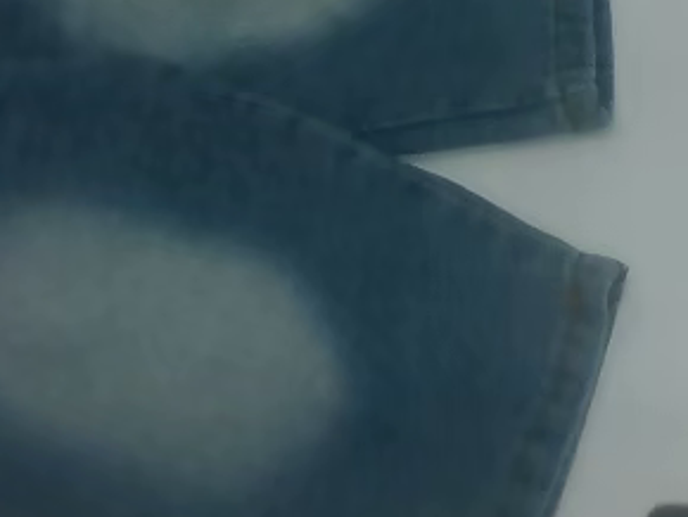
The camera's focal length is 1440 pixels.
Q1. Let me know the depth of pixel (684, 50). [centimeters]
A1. From where the picture was taken, pixel (684, 50) is about 58.6 cm away.

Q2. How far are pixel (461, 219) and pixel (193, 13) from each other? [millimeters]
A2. Pixel (461, 219) and pixel (193, 13) sit about 162 mm from each other.

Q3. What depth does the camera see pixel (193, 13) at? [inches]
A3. Measured from the camera, pixel (193, 13) is 24.2 in away.

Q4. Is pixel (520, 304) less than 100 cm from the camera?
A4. Yes

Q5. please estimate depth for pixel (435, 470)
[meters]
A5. Along the camera's viewing axis, pixel (435, 470) is 0.473 m out.

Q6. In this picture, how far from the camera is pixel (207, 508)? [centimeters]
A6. The distance from the camera to pixel (207, 508) is 47.2 cm.

